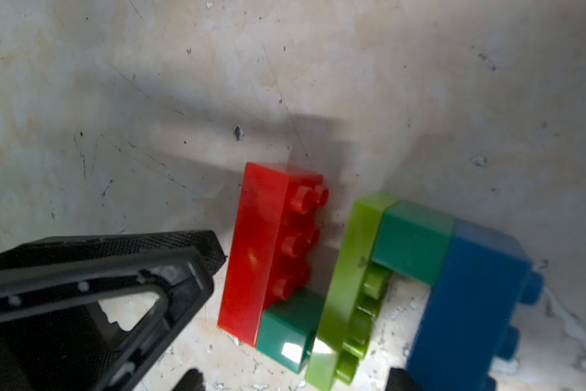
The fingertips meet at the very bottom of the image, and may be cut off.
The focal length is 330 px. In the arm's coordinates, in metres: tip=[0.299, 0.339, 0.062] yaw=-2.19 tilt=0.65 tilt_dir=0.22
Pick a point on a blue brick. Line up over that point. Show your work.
Blue brick: at (459, 320)
Spot straight below the gripper: (313, 357)
Offset right in the image ≈ 0.043 m
Offset up in the image ≈ 0.021 m
Image right, in the arm's axes = (cos(yaw), sin(yaw)) = (cos(-2.19), sin(-2.19)) = (-0.580, -0.814)
Image up, in the arm's axes = (-sin(yaw), cos(yaw)) = (0.814, -0.580)
Move = offset right × image right + offset up × image up = 0.043 × (-0.580, -0.814) + 0.021 × (0.814, -0.580) = (-0.008, -0.047) m
Goal = tip + move = (0.299, 0.339) + (-0.008, -0.047) = (0.291, 0.292) m
Length of the move = √((-0.008)² + (-0.047)²) = 0.048 m
Already lined up (within 0.02 m)? 0.048 ≥ 0.02, so no
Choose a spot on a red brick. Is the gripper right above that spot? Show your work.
Red brick: at (257, 244)
Spot straight below the gripper: (313, 357)
Offset right in the image ≈ -0.022 m
Offset up in the image ≈ 0.033 m
Image right, in the arm's axes = (cos(yaw), sin(yaw)) = (cos(-2.19), sin(-2.19)) = (-0.580, -0.814)
Image up, in the arm's axes = (-sin(yaw), cos(yaw)) = (0.814, -0.580)
Move = offset right × image right + offset up × image up = -0.022 × (-0.580, -0.814) + 0.033 × (0.814, -0.580) = (0.040, -0.001) m
Goal = tip + move = (0.299, 0.339) + (0.040, -0.001) = (0.339, 0.338) m
Length of the move = √(0.040² + (-0.001)²) = 0.040 m
Lined up (within 0.02 m)? 0.040 ≥ 0.02, so no
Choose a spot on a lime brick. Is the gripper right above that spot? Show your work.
Lime brick: at (346, 283)
Spot straight below the gripper: (313, 357)
Offset right in the image ≈ 0.011 m
Offset up in the image ≈ 0.025 m
Image right, in the arm's axes = (cos(yaw), sin(yaw)) = (cos(-2.19), sin(-2.19)) = (-0.580, -0.814)
Image up, in the arm's axes = (-sin(yaw), cos(yaw)) = (0.814, -0.580)
Move = offset right × image right + offset up × image up = 0.011 × (-0.580, -0.814) + 0.025 × (0.814, -0.580) = (0.014, -0.023) m
Goal = tip + move = (0.299, 0.339) + (0.014, -0.023) = (0.313, 0.316) m
Length of the move = √(0.014² + (-0.023)²) = 0.027 m
Lined up (within 0.02 m)? 0.027 ≥ 0.02, so no
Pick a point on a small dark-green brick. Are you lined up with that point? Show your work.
Small dark-green brick: at (287, 326)
Spot straight below the gripper: (313, 357)
Offset right in the image ≈ -0.010 m
Offset up in the image ≈ 0.007 m
Image right, in the arm's axes = (cos(yaw), sin(yaw)) = (cos(-2.19), sin(-2.19)) = (-0.580, -0.814)
Image up, in the arm's axes = (-sin(yaw), cos(yaw)) = (0.814, -0.580)
Move = offset right × image right + offset up × image up = -0.010 × (-0.580, -0.814) + 0.007 × (0.814, -0.580) = (0.011, 0.004) m
Goal = tip + move = (0.299, 0.339) + (0.011, 0.004) = (0.310, 0.343) m
Length of the move = √(0.011² + 0.004²) = 0.012 m
Lined up (within 0.02 m)? 0.012 < 0.02, so yes
